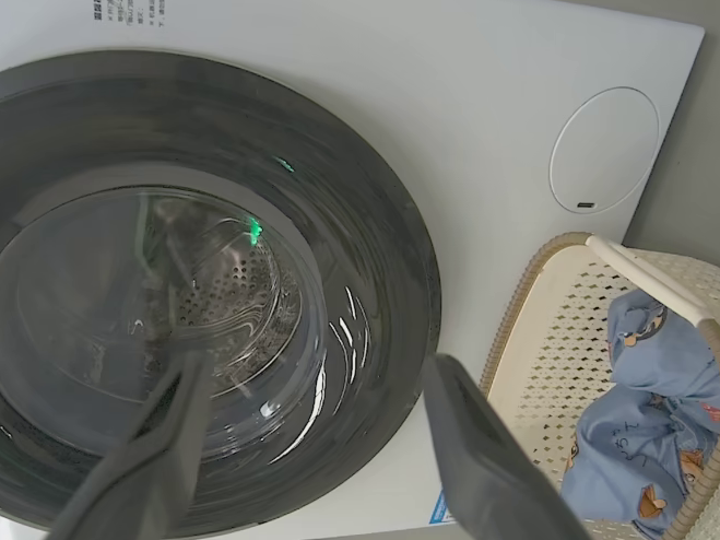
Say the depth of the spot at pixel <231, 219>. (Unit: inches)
17.5 in

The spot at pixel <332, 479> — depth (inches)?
20.9 in

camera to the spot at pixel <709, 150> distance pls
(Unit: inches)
18.3 in

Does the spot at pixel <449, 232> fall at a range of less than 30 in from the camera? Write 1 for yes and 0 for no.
1

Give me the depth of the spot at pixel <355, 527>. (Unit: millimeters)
618 mm

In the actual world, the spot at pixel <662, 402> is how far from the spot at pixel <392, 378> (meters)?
0.204 m

